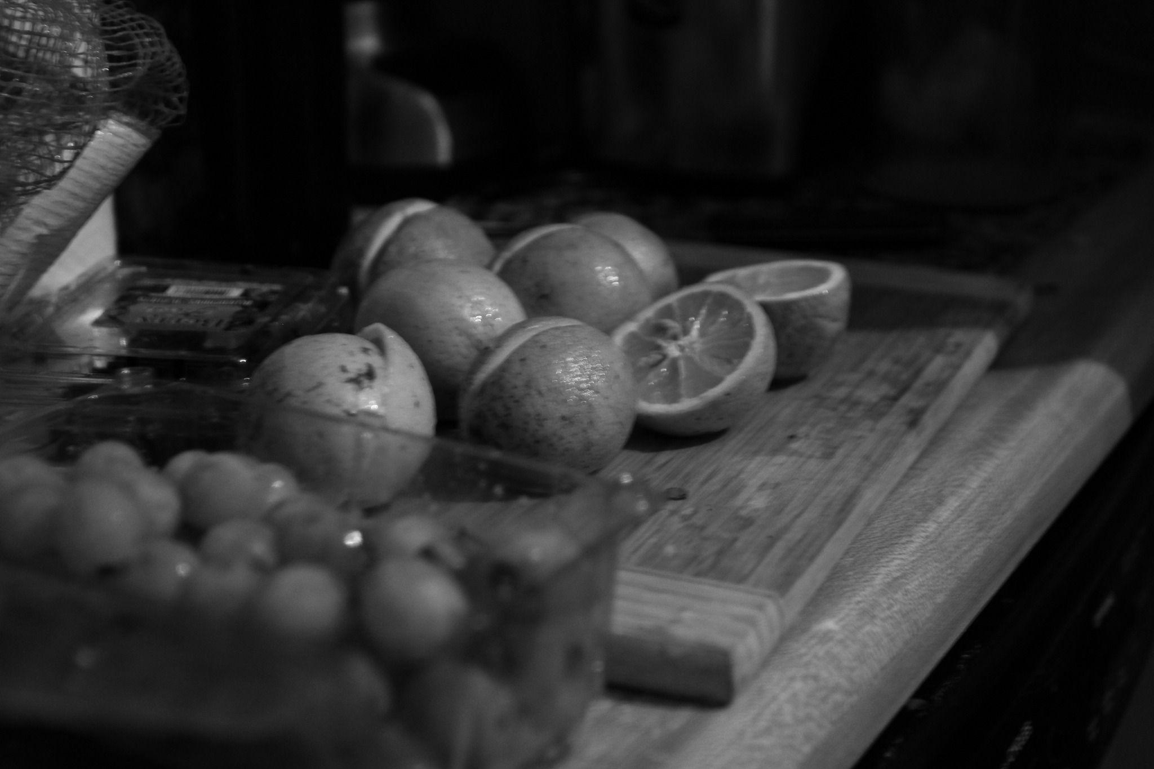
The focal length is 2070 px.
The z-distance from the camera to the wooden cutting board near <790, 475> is 77cm.
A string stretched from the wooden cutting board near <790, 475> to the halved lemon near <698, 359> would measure 7cm.
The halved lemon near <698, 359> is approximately 6cm in width.
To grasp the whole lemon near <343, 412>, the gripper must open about 7cm.
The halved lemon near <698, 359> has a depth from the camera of 81cm.
